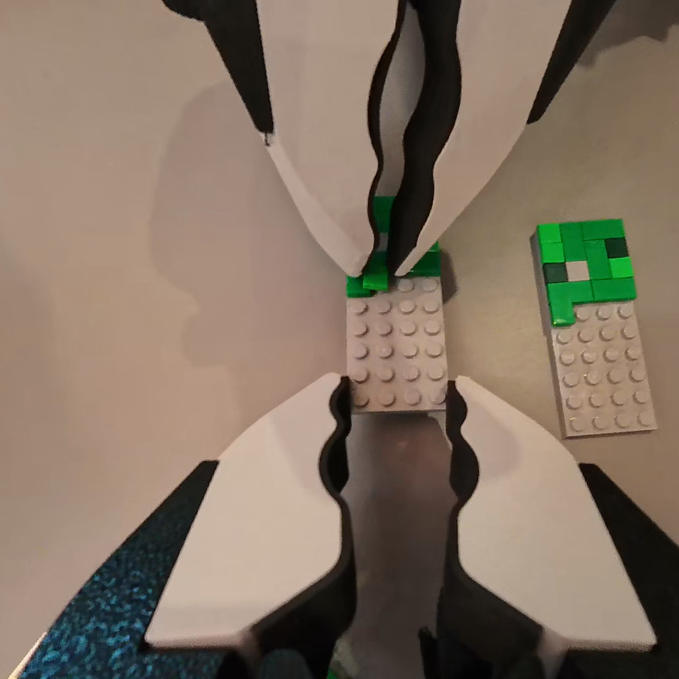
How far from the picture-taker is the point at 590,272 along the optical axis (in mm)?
165

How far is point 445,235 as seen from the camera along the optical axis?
0.184 m

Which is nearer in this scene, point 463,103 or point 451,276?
point 463,103

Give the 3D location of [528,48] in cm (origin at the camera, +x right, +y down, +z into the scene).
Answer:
(4.2, -6.1, 10.6)

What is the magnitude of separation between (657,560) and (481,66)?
4.11 inches

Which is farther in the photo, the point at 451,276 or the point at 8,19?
the point at 8,19

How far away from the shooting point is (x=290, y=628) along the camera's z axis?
62 mm

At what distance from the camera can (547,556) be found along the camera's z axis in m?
0.065

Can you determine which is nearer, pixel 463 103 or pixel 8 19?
pixel 463 103

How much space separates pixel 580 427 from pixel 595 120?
0.130 m

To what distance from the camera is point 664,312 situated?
0.162m

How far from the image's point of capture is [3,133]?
221 mm

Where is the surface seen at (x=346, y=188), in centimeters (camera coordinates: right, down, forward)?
(0.3, -3.5, 12.1)

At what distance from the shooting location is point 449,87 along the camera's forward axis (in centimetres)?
11.3

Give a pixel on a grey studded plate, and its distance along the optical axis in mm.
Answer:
(396, 340), 150 mm

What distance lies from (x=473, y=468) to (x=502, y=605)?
0.032 m

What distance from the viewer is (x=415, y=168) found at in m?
0.130
